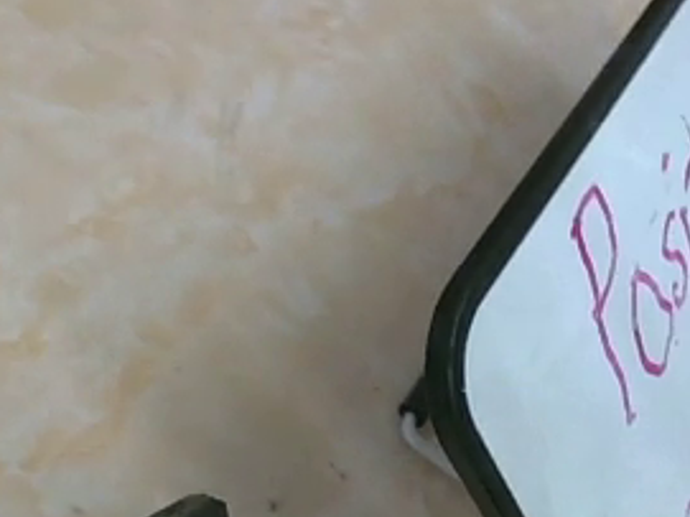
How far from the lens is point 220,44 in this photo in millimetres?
383

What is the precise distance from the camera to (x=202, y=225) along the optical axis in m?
0.338

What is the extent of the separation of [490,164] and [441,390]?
0.244 m

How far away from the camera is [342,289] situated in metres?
0.343

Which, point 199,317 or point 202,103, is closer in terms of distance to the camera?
point 199,317

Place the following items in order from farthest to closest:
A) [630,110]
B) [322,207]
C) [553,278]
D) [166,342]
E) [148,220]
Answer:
1. [322,207]
2. [148,220]
3. [166,342]
4. [630,110]
5. [553,278]

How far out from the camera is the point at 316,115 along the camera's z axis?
381mm

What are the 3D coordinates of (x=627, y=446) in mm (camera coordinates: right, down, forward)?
(62, 42, 212)

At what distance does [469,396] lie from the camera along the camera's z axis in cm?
16.9

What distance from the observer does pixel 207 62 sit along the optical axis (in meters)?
0.377

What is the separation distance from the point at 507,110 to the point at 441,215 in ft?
0.232

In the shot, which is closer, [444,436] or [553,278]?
[444,436]

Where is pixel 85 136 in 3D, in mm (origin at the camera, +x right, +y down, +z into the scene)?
(-81, -38, 343)

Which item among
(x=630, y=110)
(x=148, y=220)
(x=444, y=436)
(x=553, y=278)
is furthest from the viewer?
(x=148, y=220)

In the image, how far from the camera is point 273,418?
308 mm

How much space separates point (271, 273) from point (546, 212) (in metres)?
0.160

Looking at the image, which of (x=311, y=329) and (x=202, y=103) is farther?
(x=202, y=103)

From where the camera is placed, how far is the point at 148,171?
34.3 centimetres

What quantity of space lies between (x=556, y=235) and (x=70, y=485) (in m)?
0.159

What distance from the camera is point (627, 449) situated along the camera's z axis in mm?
212

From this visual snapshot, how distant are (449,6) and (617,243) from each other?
25.2 centimetres

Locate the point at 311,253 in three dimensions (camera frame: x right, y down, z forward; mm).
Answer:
(-10, -1, 346)

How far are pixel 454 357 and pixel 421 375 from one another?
167mm
